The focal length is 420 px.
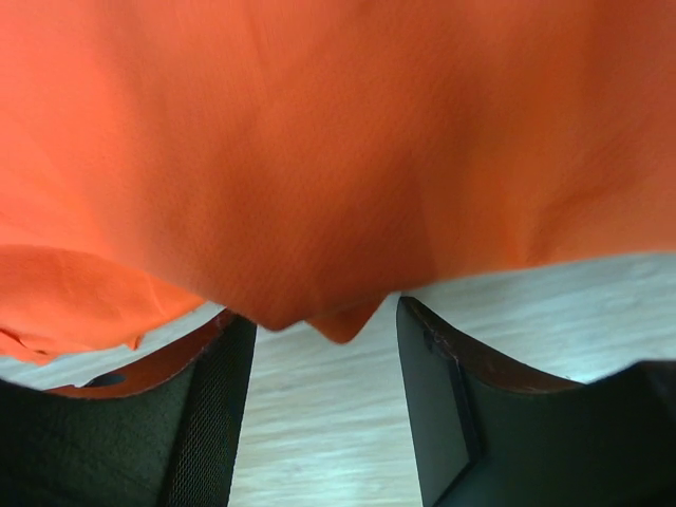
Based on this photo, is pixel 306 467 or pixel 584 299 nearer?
pixel 584 299

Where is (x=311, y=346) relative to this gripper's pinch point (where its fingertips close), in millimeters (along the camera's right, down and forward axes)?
(-8, 20, 26)

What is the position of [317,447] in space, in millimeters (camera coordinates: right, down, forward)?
(-11, 94, 203)

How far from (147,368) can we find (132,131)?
0.060 meters

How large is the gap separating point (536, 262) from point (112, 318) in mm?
165

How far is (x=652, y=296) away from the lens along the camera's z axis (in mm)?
127

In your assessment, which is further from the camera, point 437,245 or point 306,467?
point 306,467

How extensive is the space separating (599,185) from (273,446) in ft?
0.619

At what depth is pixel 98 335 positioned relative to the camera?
7.13 inches

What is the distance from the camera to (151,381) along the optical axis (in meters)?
0.076

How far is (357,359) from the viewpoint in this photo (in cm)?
17.1

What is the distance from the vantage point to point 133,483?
0.204 ft

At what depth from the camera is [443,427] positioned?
9.2 centimetres

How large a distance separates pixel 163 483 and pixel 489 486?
55mm

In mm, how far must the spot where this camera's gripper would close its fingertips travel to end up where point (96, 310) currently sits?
102

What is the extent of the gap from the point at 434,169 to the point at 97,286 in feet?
0.483

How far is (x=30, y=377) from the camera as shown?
0.252 meters

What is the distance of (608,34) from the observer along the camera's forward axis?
0.090 metres

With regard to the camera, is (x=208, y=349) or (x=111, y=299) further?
(x=111, y=299)

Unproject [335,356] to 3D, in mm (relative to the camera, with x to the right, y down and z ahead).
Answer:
(-2, 42, 174)

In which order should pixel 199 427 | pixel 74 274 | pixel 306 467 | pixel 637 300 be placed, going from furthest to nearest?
pixel 306 467 → pixel 74 274 → pixel 637 300 → pixel 199 427

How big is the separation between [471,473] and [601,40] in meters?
0.094

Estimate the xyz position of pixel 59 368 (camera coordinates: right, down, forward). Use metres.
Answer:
(-0.162, 0.065, 0.238)

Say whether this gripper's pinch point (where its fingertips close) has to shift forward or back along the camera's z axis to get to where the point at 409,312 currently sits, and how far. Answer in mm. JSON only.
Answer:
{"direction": "back", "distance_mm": 19}

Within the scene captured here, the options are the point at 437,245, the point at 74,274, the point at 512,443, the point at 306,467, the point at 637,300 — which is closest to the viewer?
the point at 512,443

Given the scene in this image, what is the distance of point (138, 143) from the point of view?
0.345 feet

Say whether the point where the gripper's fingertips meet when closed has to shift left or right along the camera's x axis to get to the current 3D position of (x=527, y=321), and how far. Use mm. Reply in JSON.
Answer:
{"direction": "right", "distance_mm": 68}
